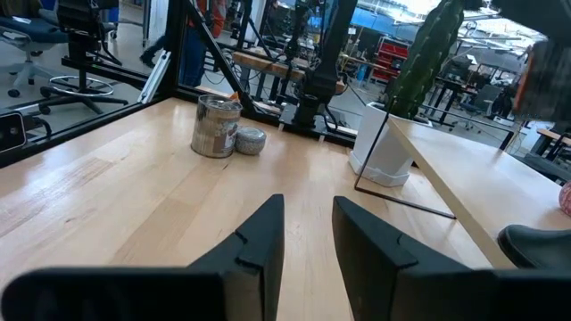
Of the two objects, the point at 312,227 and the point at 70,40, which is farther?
the point at 70,40

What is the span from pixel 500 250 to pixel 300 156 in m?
0.435

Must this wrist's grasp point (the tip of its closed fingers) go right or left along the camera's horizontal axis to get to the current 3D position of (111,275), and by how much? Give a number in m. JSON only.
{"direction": "left", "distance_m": 0.031}

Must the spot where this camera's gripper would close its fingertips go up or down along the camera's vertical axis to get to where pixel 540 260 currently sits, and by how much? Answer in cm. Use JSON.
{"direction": "down", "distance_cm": 4.2}

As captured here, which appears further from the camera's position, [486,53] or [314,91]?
[486,53]

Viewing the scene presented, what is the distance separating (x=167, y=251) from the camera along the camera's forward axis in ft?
0.952

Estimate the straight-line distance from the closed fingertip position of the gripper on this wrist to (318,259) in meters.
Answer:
0.252

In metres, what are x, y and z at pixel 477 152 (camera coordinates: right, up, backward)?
(0.282, 0.012, -0.420)

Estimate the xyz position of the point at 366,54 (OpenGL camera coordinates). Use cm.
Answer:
(107.1, 138.5, -380.0)

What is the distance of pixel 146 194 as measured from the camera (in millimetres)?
362

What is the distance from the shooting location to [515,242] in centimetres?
19.0

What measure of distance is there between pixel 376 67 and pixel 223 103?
3.778 m

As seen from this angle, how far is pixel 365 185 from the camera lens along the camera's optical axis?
1.830 feet

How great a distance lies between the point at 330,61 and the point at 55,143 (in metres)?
0.544

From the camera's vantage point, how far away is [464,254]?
1.424 feet

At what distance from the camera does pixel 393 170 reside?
57.1 cm

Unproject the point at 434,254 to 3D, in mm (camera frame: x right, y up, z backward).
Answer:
(34, -21, -64)

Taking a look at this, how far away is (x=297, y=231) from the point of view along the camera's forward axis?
37.6 centimetres

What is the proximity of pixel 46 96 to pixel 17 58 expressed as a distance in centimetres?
62.2

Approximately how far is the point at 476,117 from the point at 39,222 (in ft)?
15.017

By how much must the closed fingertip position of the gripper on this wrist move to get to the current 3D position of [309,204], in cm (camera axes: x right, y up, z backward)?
(2.7, -5.0, -33.4)

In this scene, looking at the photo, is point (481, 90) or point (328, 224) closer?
point (328, 224)

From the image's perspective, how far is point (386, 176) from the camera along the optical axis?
573 mm

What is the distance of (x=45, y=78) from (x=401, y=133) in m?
3.198

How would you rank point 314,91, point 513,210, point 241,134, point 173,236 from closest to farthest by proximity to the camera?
point 513,210 → point 173,236 → point 241,134 → point 314,91

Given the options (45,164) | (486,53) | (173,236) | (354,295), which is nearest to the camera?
(354,295)

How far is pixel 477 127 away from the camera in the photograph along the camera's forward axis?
3.818 metres
